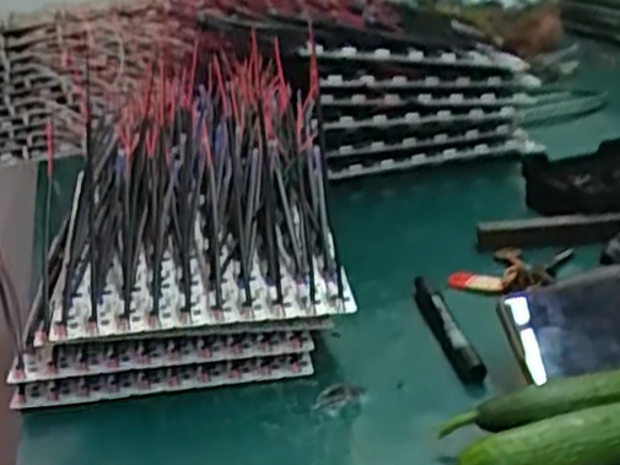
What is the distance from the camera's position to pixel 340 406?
20.21 inches

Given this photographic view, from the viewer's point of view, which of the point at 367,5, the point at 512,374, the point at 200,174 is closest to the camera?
the point at 512,374

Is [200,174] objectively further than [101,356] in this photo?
Yes

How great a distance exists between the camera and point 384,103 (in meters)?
0.88

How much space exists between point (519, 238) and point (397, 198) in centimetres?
24.0

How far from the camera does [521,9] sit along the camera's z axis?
1353 millimetres

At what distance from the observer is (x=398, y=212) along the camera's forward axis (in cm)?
90.8

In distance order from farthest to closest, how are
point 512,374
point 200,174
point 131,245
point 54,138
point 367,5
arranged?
point 54,138 → point 367,5 → point 200,174 → point 131,245 → point 512,374

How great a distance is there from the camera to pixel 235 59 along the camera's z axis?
81.4 cm

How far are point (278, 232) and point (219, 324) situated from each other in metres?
0.10

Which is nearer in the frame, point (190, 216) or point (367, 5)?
point (190, 216)

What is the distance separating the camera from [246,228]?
61.7cm

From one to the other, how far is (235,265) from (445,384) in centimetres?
16.4

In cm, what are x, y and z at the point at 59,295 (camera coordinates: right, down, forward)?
(-17.1, 4.3, 56.8)

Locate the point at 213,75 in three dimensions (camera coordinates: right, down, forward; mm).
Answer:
(-92, -148, 787)

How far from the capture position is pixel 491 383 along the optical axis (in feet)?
1.71

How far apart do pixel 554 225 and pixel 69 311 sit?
403 millimetres

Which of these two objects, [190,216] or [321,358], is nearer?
[321,358]

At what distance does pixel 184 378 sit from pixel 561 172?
0.43m

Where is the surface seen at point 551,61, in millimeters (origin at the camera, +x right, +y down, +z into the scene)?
(348, -246, 1214)

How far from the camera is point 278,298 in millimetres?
554

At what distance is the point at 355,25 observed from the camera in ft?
2.89

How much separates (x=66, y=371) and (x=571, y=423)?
30.8 centimetres
